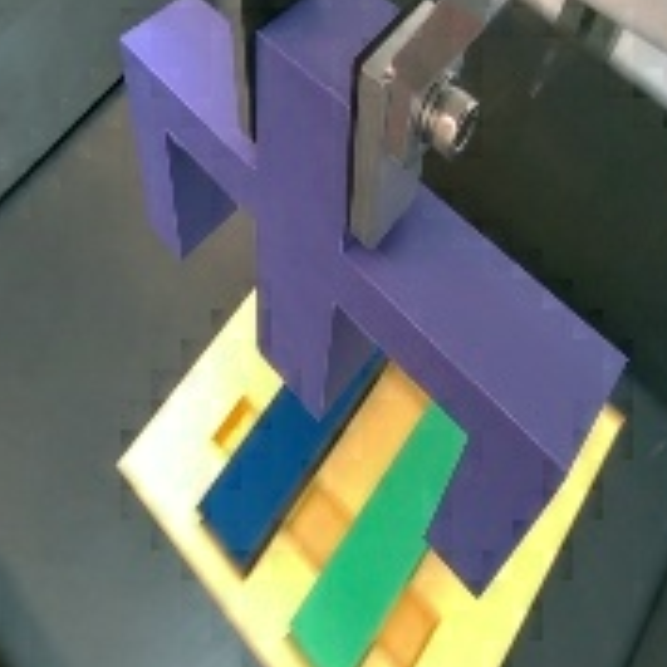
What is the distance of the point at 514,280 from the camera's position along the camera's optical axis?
152 mm

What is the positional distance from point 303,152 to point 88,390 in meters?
0.356

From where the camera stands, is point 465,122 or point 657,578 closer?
point 465,122

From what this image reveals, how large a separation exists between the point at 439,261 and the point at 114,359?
359 millimetres

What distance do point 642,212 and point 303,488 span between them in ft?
0.854

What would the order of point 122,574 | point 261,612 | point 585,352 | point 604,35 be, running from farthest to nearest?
point 122,574 > point 604,35 > point 261,612 > point 585,352

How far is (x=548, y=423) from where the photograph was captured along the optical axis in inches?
5.33

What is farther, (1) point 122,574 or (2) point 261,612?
(1) point 122,574

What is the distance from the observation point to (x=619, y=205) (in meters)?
0.406

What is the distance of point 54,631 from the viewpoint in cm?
39.1

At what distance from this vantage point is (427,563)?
1.195 feet

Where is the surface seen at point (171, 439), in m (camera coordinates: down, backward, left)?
(0.051, -0.379, 0.105)

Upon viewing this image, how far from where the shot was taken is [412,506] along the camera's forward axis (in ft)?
1.139

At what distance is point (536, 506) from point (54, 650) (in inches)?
14.19

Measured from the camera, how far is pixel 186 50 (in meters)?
0.180

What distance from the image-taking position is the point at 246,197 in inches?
6.73

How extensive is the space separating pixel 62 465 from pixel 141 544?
7.7 cm

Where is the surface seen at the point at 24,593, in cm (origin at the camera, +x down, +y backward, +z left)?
(13.4, -39.7, 21.2)

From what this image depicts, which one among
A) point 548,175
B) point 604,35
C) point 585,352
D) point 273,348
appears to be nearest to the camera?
point 585,352

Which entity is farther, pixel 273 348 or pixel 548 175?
pixel 548 175

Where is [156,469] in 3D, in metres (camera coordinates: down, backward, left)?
(0.065, -0.373, 0.113)

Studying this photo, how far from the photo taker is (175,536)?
0.362 meters

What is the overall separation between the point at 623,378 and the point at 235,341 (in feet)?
0.966
